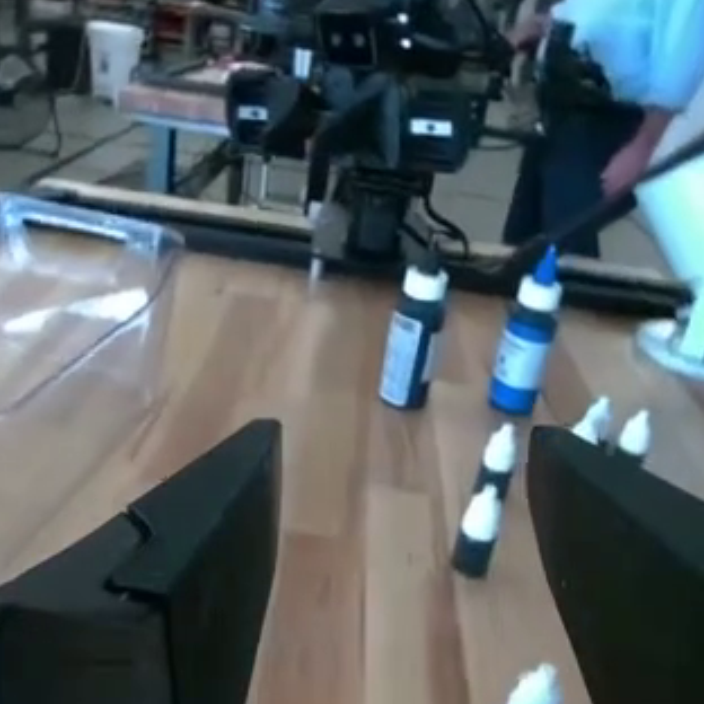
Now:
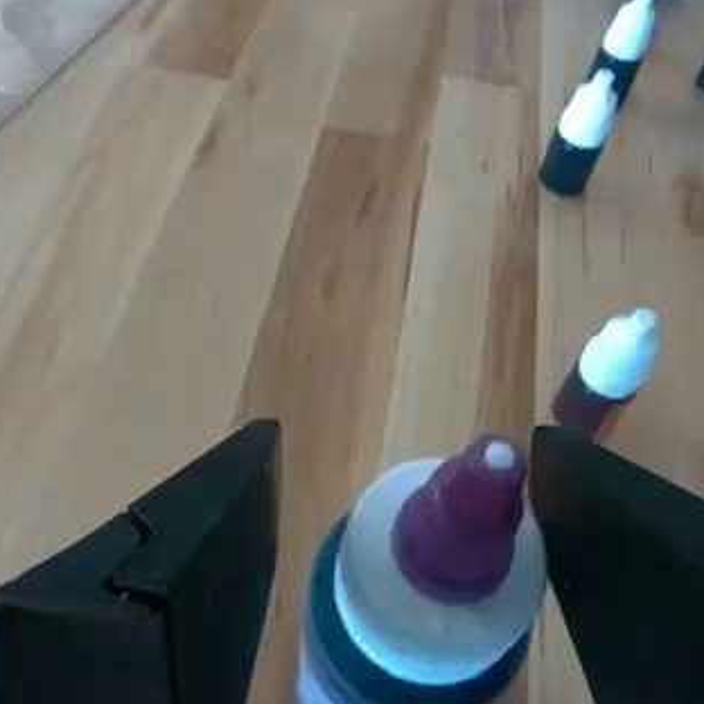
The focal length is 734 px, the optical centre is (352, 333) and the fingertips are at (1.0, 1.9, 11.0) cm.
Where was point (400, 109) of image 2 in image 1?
[340, 514]
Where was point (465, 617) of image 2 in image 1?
out of view
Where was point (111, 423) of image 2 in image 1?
out of view
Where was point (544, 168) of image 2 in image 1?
[455, 558]
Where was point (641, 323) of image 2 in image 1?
[547, 675]
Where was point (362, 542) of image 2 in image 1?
out of view
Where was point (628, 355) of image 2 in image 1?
[541, 701]
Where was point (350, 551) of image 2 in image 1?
out of view
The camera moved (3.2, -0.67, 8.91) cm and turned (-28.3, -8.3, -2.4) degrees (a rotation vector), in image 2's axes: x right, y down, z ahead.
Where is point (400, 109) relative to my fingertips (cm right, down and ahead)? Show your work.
Match in image 1: (340, 514)
Lens distortion: small
With the camera's turn undone = (340, 514) rotated by (28.3, 8.3, 2.4) degrees = (449, 145)
Shift in x = 449 - 400 = 49 px
Pixels from centre = 449 - 352 = 97 px
Depth = (focal length * move right - pixels from centre * move ahead) / shift = (734 * 3.2 - 97 * 8.91) / 49 = (2348.8 - 864.27) / 49 = 1484.53 / 49 = 30.3 cm
Right of the camera = (x - centre x) * depth / focal length = (400 - 352) * 30.3 / 734 = 2.0 cm
Down from the camera = (y - centre y) * depth / focal length = (109 - 333) * 30.3 / 734 = -9.2 cm
From the fingertips = (right, down, depth) - fingertips = (2.0, -9.2, 30.3) - (1.0, 1.9, 11.0) = (1.0, -11.1, 19.3) cm
Would the fingertips close on that exact spot? no
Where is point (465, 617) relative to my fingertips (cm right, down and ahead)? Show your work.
Match in image 1: out of view, so can't triangulate
Estimated depth ~ 9.0 cm
Right of the camera = (x - centre x) * depth / focal length = (465 - 352) * 9.0 / 734 = 1.4 cm
Down from the camera = (y - centre y) * depth / focal length = (617 - 333) * 9.0 / 734 = 3.5 cm
From the fingertips = (right, down, depth) - fingertips = (1.4, 3.5, 9.0) - (1.0, 1.9, 11.0) = (0.4, 1.6, -2.0) cm
Would the fingertips close on that exact spot? yes
